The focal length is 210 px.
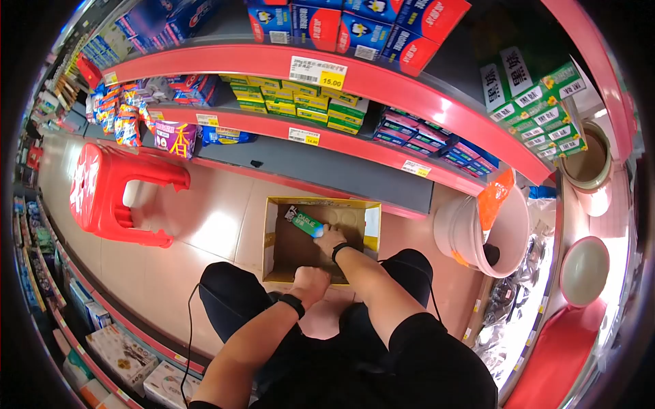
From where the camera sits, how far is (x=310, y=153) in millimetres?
650

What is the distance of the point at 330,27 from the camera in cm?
13.8

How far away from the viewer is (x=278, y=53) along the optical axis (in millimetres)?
175

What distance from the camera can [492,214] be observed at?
44.1 centimetres

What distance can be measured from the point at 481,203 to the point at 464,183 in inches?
3.73

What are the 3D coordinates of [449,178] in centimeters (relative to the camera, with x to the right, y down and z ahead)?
(26.8, -6.2, 42.0)

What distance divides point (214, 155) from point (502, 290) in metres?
1.271

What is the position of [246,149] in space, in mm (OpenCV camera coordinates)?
(-279, -185, 636)

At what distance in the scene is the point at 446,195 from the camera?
748mm

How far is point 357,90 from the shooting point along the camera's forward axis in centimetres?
20.3

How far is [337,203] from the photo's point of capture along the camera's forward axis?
0.632m

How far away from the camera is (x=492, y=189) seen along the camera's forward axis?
41.1 centimetres

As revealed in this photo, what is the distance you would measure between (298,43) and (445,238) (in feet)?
2.634

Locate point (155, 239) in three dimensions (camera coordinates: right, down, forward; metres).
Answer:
(-0.775, 0.151, 0.673)

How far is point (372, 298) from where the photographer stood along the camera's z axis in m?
0.352
